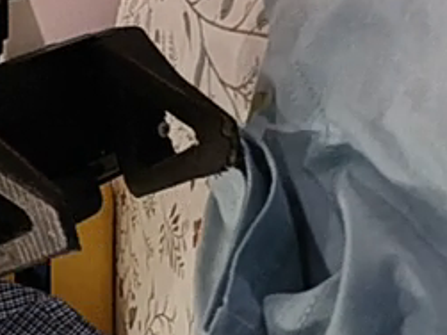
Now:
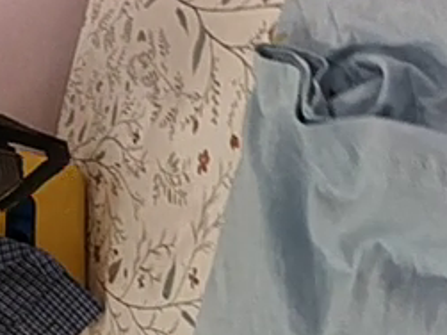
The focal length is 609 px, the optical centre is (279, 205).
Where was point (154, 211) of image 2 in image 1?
[159, 268]
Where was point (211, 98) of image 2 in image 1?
hidden
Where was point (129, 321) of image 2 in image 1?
out of view
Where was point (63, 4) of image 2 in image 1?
out of view
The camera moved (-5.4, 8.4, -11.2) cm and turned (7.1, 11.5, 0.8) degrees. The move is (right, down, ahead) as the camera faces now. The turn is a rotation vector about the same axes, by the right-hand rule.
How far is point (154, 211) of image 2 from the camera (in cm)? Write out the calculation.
In image 1: (159, 268)
Lens distortion: small
Corrected for the turn = (159, 268) rotated by (-7.1, -11.5, -0.8) degrees = (22, 355)
Parallax in y = 355 - 211 = 144 px
Pixels from centre = 355 - 205 = 150 px
Depth = (focal length * move down - pixels from centre * move ahead) / parallax = (609 * 8.4 - 150 * (-11.2)) / 144 = (5115.6 - (-1680)) / 144 = 6795.6 / 144 = 47.2 cm
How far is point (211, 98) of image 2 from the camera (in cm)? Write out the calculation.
In image 1: hidden, so can't triangulate
Depth: about 41.5 cm
